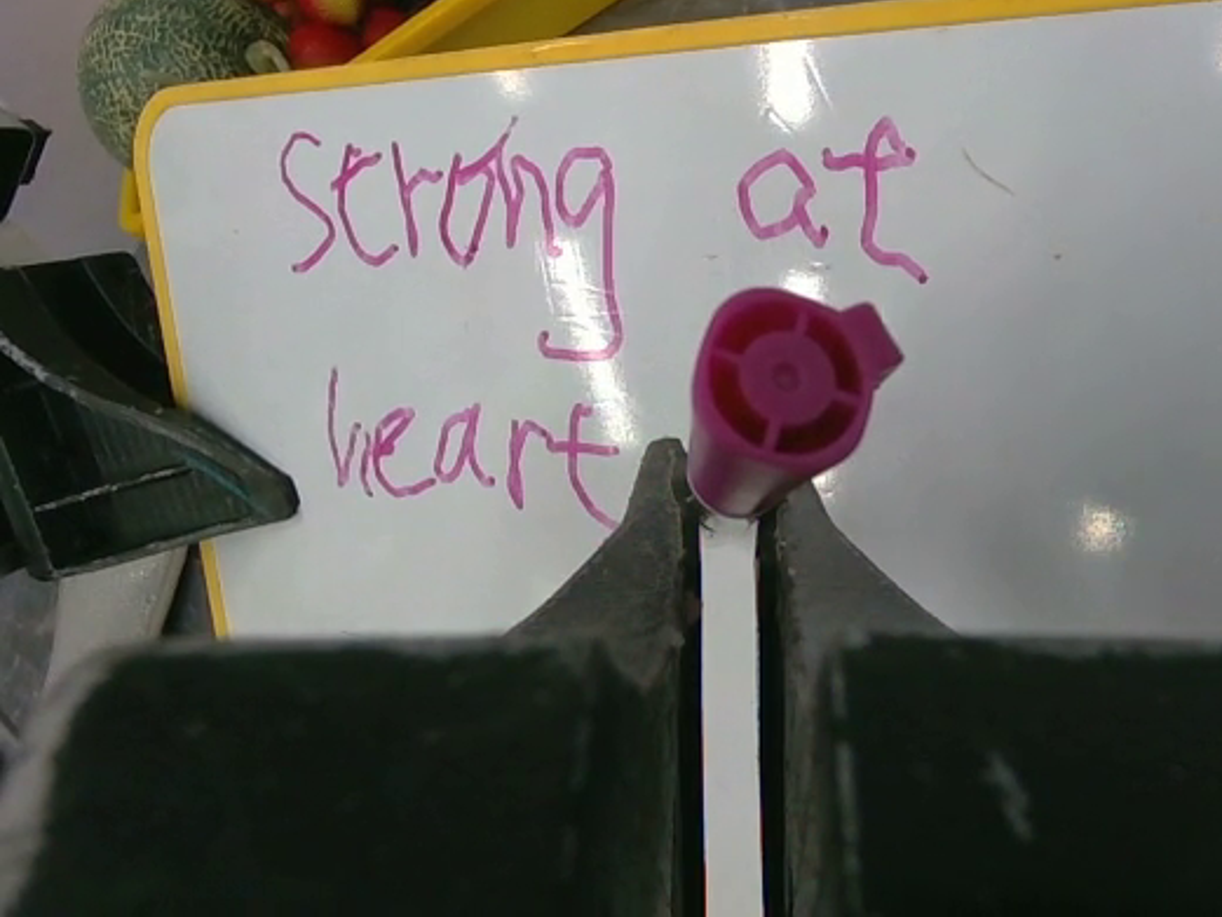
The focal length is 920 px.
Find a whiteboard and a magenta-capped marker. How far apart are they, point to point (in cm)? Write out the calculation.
Whiteboard: at (1150, 238), depth ≈ 16.5 cm
Magenta-capped marker: at (789, 371), depth ≈ 6.8 cm
Gap across the image ≈ 7.3 cm
Depth gap = 16.5 - 6.8 = 9.7 cm
Total distance = √(gap across the image² + depth gap²) = √(7.3² + 9.7²) = 12.1 cm
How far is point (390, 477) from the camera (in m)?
0.27
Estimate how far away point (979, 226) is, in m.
0.18
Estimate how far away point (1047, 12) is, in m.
0.17
